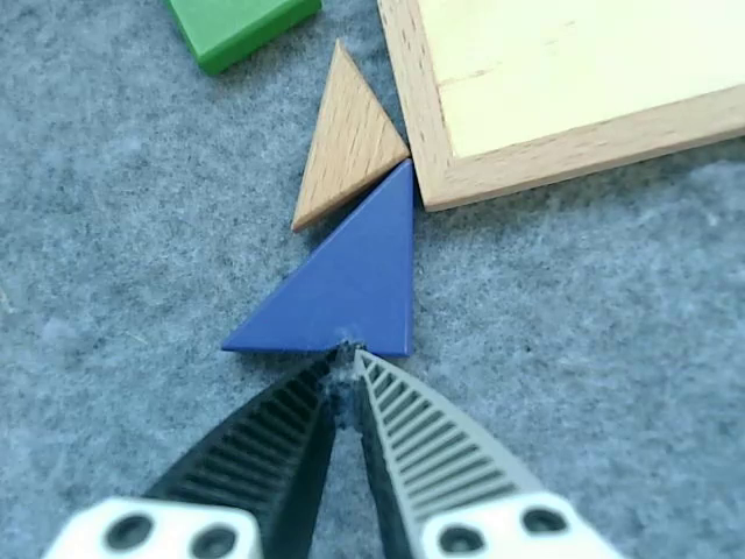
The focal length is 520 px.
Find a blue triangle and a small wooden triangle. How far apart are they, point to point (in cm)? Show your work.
Blue triangle: at (350, 294), depth ≈ 12.2 cm
Small wooden triangle: at (357, 146), depth ≈ 12.4 cm
Difference across the image ≈ 3.5 cm
Depth difference = 12.4 - 12.2 = 0.2 cm
Distance = √(difference across the image² + depth difference²) = √(3.5² + 0.2²) = 3.5 cm
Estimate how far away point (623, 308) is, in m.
0.12
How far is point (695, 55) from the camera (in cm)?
11.9
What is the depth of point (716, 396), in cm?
11.8
